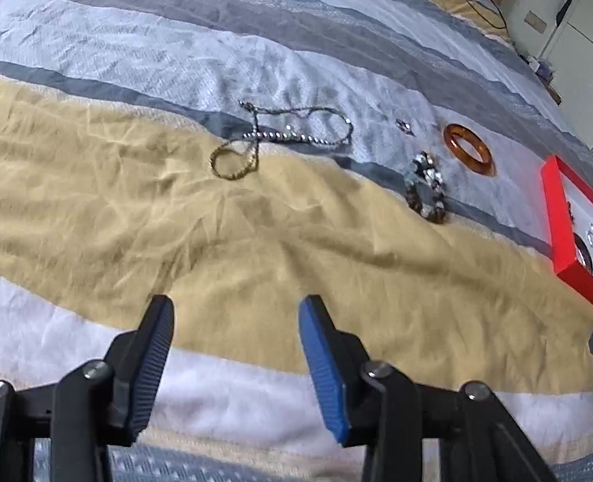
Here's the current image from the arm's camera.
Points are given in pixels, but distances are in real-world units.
For the log: distance between the point at (467, 377) and the point at (418, 165)? Answer in a sentence. The distance is about 193 millimetres.
Depth reading at the point at (37, 205)? Answer in a sentence. It's roughly 176 millimetres from the lens.
Any idea how far the point at (467, 123) is from the point at (425, 191)? Tell me briefly. Estimated: 209 millimetres.
What's the camera's distance to the point at (164, 341)? Tell me briefly. Looks like 97 millimetres.
